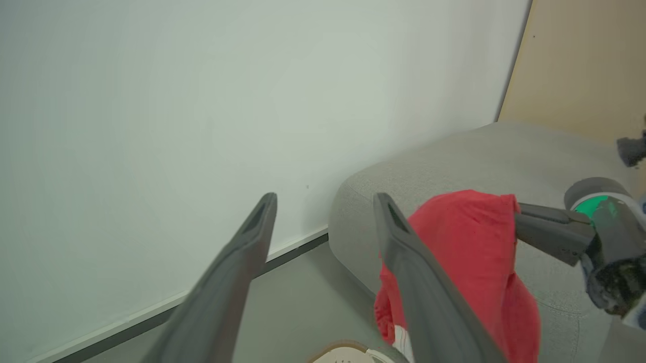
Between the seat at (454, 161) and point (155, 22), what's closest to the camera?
Point (155, 22).

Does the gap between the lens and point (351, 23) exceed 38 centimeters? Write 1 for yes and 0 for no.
1

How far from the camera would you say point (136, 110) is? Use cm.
42.5 centimeters.

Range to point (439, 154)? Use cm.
73.7 centimeters.

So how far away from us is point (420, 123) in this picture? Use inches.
37.9 inches.

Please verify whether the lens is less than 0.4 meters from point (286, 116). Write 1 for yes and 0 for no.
0

